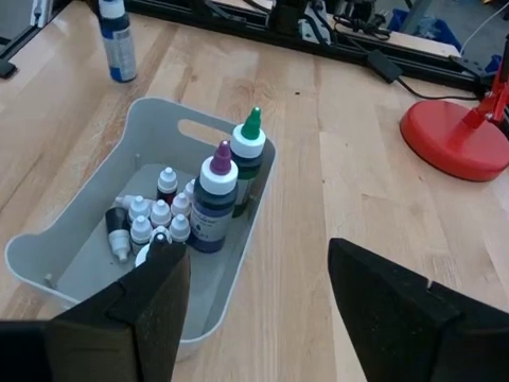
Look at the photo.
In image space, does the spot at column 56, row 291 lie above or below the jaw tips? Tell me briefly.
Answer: In the image, the spot at column 56, row 291 is below the jaw tips.
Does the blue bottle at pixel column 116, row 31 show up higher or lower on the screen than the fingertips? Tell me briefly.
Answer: In the image, the blue bottle at pixel column 116, row 31 appears higher than the fingertips.
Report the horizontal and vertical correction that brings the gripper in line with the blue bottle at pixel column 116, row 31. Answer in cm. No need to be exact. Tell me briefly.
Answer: Move 14 cm left and 9 cm up.
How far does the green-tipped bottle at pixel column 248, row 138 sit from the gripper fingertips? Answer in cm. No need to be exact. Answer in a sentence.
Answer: The green-tipped bottle at pixel column 248, row 138 is 17 cm away.
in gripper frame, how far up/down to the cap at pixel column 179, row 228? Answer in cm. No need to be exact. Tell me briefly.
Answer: Move the gripper 7 cm down.
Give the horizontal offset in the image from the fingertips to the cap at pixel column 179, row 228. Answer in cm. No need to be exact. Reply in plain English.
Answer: Roughly 5 cm left for the cap at pixel column 179, row 228.
